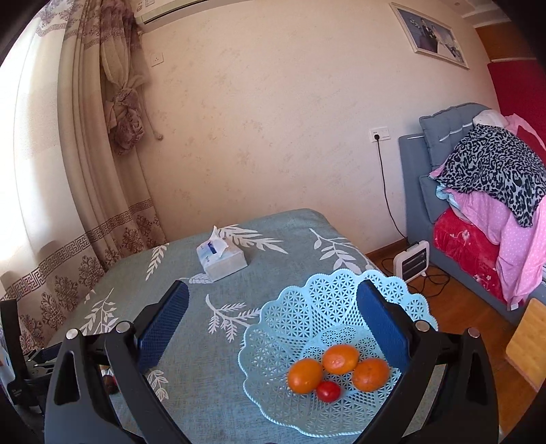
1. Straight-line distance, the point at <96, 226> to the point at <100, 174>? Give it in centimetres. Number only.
26.2
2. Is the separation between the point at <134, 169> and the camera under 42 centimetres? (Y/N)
N.
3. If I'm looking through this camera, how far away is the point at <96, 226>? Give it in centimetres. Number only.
61.4
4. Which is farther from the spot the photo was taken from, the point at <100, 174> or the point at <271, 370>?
point at <100, 174>
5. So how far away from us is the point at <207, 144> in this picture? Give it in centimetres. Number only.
111.9
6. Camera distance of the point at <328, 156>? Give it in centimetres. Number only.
121.6
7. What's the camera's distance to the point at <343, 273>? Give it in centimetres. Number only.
27.1
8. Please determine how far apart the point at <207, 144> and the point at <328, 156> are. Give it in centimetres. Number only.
73.3
